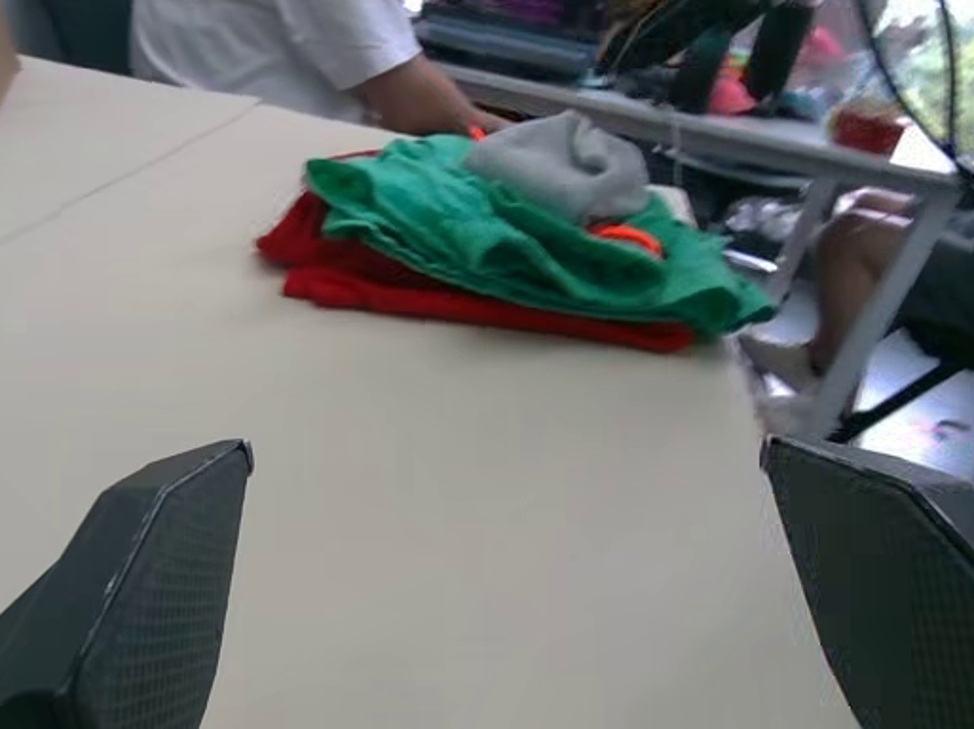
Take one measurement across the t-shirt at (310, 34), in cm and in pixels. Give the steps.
True size: about 34.9 cm
Edge pixels: (131, 34), (412, 34)
Apparent size = 412 - 131 = 281 px
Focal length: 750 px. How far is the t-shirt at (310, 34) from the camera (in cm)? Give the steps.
Depth = focal length * true size / apparent size = 750 * 34.9 / 281 = 93.1 cm
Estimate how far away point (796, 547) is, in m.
0.094
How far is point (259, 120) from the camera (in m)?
0.657
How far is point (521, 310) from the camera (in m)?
0.384
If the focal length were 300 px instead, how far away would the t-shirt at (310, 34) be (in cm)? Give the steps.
Depth = focal length * true size / apparent size = 300 * 34.9 / 281 = 37.3 cm
